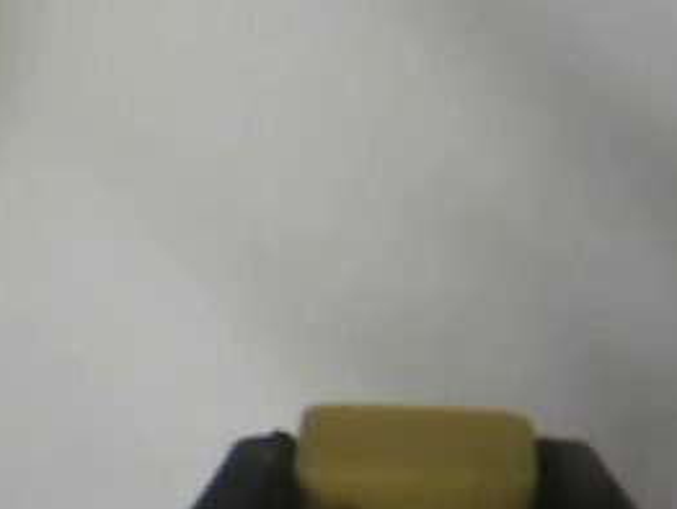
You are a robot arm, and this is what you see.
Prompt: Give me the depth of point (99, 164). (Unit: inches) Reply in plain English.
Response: Its depth is about 11.1 in.

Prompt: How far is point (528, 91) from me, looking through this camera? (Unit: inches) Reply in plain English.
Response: About 10.5 in from the camera.

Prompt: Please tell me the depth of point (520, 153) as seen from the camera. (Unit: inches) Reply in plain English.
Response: It's roughly 10.5 in from the lens.

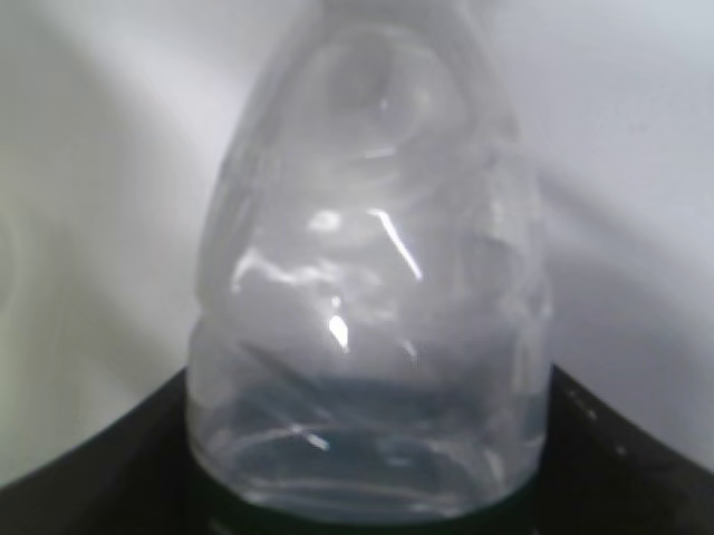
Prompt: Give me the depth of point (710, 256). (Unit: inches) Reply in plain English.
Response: Its depth is about 4.7 in.

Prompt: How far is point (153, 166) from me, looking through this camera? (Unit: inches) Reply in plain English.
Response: About 5.3 in from the camera.

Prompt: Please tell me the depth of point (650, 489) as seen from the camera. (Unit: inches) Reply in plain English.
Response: It's roughly 2.8 in from the lens.

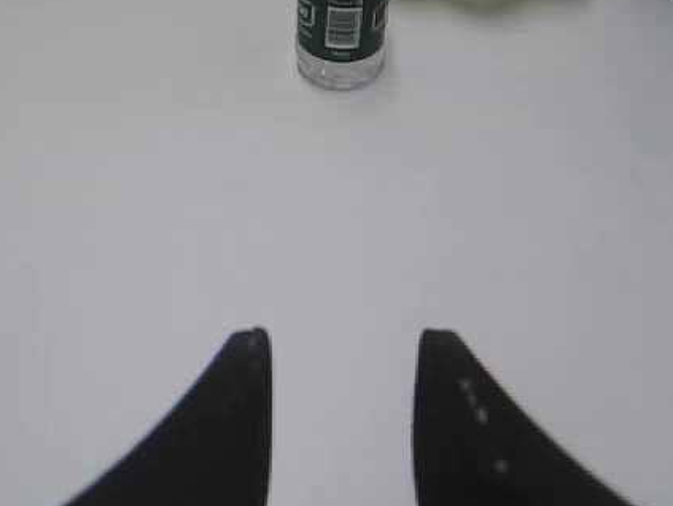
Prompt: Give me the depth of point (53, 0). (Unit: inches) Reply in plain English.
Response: Its depth is about 21.2 in.

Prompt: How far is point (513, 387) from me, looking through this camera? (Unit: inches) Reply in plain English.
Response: About 15.0 in from the camera.

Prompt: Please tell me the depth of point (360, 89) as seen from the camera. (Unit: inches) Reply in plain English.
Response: It's roughly 19.7 in from the lens.

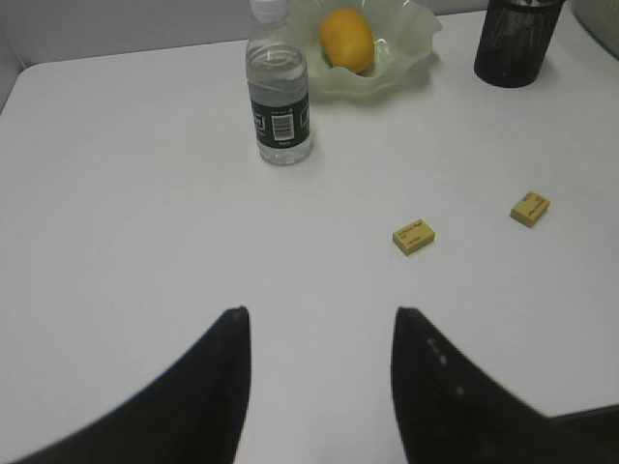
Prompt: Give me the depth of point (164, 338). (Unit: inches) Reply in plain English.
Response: Its depth is about 15.0 in.

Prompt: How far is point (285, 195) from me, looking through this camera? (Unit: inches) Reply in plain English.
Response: About 18.9 in from the camera.

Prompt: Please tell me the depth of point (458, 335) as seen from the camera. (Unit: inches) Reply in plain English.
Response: It's roughly 14.6 in from the lens.

